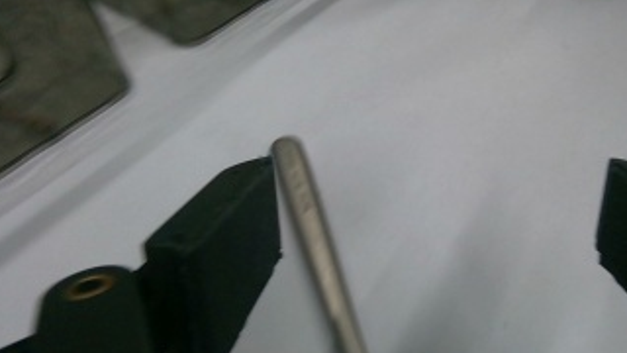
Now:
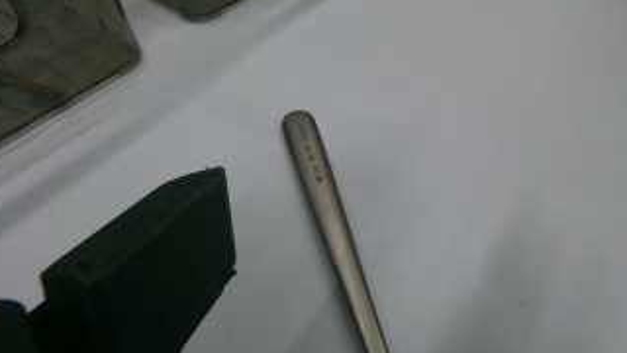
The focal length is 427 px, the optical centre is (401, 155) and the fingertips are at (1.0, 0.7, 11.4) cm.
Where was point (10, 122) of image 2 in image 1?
[4, 157]
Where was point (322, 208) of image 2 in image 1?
[309, 236]
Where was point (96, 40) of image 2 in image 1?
[87, 71]
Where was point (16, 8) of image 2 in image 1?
[9, 47]
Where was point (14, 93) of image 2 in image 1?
[6, 128]
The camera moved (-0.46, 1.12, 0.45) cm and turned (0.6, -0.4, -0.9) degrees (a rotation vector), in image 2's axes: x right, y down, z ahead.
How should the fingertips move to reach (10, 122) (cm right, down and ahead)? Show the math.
Same point in image 1: (4, 157)
Lens distortion: small
Corrected for the turn = (4, 157) rotated by (-0.6, 0.4, 0.9) degrees = (9, 155)
Parallax in y = 155 - 122 = 33 px
Pixels from centre = 155 - 155 = 0 px
Depth = (focal length * move down - pixels from centre * move ahead) / parallax = (427 * 1.12 - 0 * 0.45) / 33 = (478.24 - 0) / 33 = 478.24 / 33 = 14.5 cm
Right of the camera = (x - centre x) * depth / focal length = (10 - 401) * 14.5 / 427 = -13.3 cm
Down from the camera = (y - centre y) * depth / focal length = (122 - 155) * 14.5 / 427 = -1.1 cm
From the fingertips = (right, down, depth) - fingertips = (-13.3, -1.1, 14.5) - (1.0, 0.7, 11.4) = (-14.3, -1.8, 3.1) cm
Would closing now pinch that exact spot? no
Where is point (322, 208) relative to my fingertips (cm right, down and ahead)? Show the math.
Same point in image 1: (309, 236)
Lens distortion: small
Corrected for the turn = (309, 236) rotated by (-0.6, 0.4, 0.9) degrees = (311, 239)
Parallax in y = 239 - 208 = 31 px
Pixels from centre = 239 - 155 = 84 px
Depth = (focal length * move down - pixels from centre * move ahead) / parallax = (427 * 1.12 - 84 * 0.45) / 31 = (478.24 - 37.8) / 31 = 440.44 / 31 = 14.2 cm
Right of the camera = (x - centre x) * depth / focal length = (322 - 401) * 14.2 / 427 = -2.6 cm
Down from the camera = (y - centre y) * depth / focal length = (208 - 155) * 14.2 / 427 = 1.8 cm
From the fingertips = (right, down, depth) - fingertips = (-2.6, 1.8, 14.2) - (1.0, 0.7, 11.4) = (-3.6, 1.1, 2.8) cm
Would closing now pinch that exact spot? no
